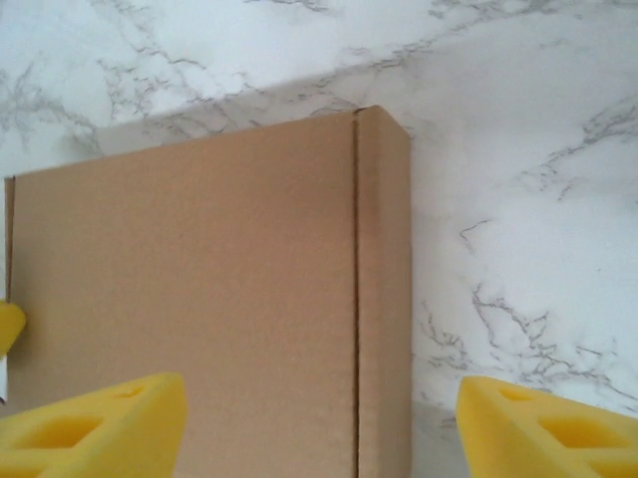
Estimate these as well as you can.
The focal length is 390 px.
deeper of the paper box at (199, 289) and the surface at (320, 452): The paper box at (199, 289)
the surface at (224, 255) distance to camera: 180 mm
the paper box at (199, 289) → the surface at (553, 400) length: 151 mm
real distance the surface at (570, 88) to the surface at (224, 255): 161 mm
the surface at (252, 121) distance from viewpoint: 235 mm
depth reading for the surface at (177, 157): 199 mm
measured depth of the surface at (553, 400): 75 mm
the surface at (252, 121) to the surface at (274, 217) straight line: 95 mm
